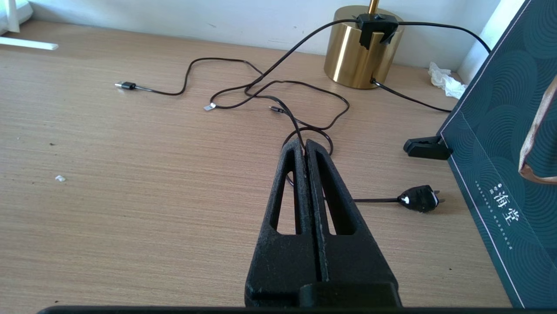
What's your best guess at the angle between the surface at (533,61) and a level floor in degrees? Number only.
87
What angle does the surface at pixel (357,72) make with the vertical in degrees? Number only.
0
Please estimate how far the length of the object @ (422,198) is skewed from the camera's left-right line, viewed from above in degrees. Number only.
9
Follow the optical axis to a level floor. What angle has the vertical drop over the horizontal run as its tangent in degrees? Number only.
47
